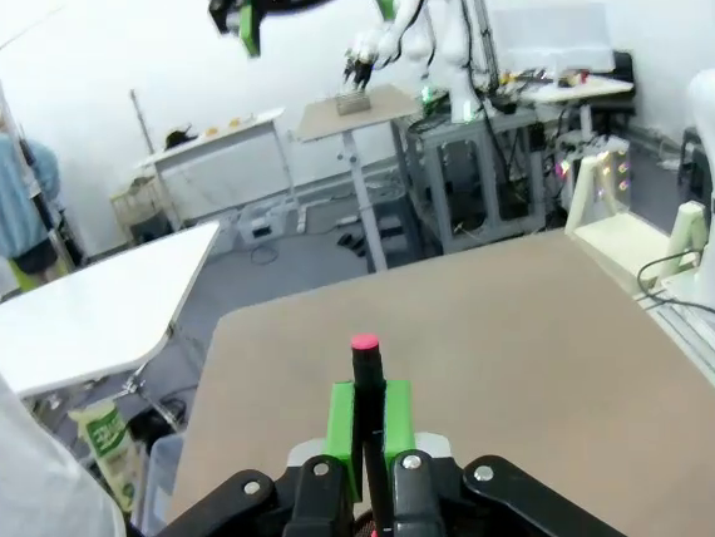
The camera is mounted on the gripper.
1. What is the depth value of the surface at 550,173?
248.2 cm.
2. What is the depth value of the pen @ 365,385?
14.3 cm.
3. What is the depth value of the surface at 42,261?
207.9 cm.
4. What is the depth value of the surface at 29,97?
314.7 cm.
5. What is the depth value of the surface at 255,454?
46.7 cm.
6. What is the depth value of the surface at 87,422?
129.5 cm.
